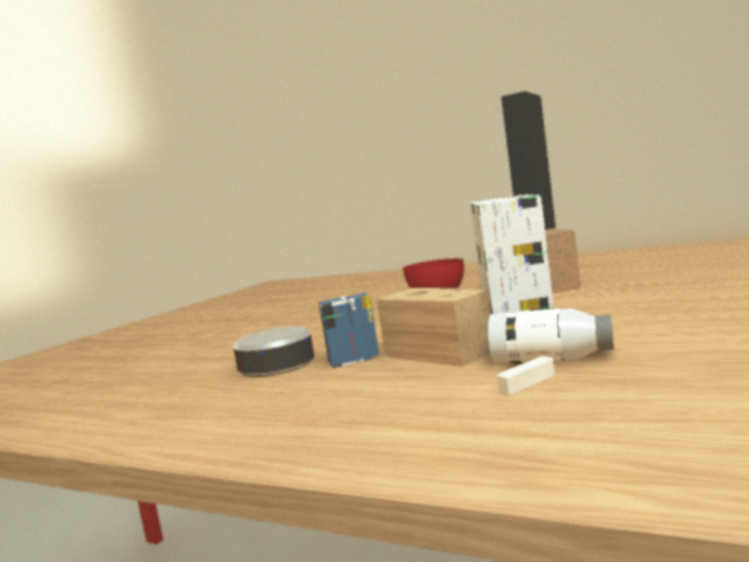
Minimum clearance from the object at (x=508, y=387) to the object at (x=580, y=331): 18 mm
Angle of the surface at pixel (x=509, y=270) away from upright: 0 degrees
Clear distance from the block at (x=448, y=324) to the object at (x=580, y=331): 13 mm
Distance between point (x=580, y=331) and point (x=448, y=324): 117 mm
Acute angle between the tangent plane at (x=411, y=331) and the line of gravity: 0 degrees
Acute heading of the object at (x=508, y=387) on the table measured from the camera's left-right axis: 34 degrees
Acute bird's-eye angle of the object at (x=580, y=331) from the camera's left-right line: 21 degrees
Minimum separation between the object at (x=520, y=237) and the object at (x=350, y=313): 116 mm
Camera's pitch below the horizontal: 8 degrees
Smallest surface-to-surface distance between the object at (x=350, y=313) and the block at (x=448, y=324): 6 mm
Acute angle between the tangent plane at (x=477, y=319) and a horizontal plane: 90 degrees
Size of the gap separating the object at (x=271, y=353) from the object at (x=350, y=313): 23 mm
